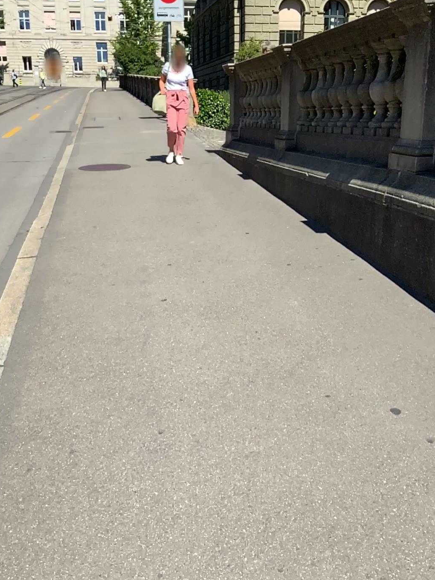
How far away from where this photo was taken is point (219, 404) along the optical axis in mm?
2828

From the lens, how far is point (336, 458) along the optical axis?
2418 mm

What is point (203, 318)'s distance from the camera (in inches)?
147

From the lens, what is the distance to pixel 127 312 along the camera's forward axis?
12.6 ft

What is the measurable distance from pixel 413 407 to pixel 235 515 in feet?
3.26

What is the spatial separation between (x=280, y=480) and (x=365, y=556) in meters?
0.44

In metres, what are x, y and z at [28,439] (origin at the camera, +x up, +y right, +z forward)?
(-0.57, -0.72, 2.61)

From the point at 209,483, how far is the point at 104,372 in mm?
1022

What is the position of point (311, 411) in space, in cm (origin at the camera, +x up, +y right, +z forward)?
(-49, 38, 275)

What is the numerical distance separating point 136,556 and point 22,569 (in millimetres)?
324

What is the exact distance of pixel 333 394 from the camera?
2878 millimetres

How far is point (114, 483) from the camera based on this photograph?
2315 mm

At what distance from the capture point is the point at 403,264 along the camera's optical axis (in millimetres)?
4257

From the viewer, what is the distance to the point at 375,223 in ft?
15.5

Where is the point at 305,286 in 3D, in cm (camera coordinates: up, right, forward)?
(2, 54, 419)

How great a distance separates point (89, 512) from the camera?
2175 mm
